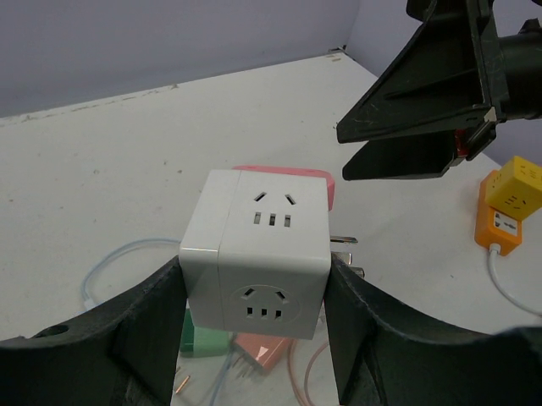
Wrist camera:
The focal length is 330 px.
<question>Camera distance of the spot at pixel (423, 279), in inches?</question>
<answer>17</answer>
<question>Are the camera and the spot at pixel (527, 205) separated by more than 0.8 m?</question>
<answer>No.</answer>
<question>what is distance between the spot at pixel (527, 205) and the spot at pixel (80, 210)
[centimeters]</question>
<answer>59</answer>
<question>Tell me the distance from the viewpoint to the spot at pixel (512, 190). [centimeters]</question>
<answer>46</answer>
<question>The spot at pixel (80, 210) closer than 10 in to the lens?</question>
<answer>No.</answer>
